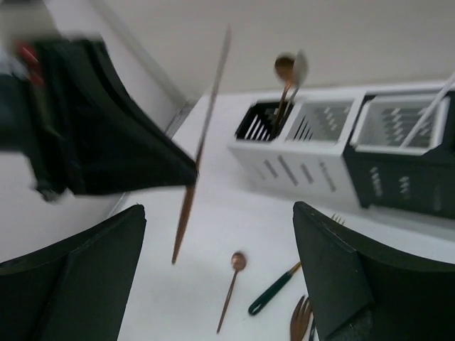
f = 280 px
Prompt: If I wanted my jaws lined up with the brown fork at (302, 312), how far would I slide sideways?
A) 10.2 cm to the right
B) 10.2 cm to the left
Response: A) 10.2 cm to the right

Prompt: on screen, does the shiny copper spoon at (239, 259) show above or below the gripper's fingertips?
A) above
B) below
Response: B) below

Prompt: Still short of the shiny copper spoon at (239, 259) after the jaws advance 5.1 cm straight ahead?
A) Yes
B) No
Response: A) Yes

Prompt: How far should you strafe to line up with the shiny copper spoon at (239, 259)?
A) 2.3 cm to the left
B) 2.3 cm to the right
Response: B) 2.3 cm to the right

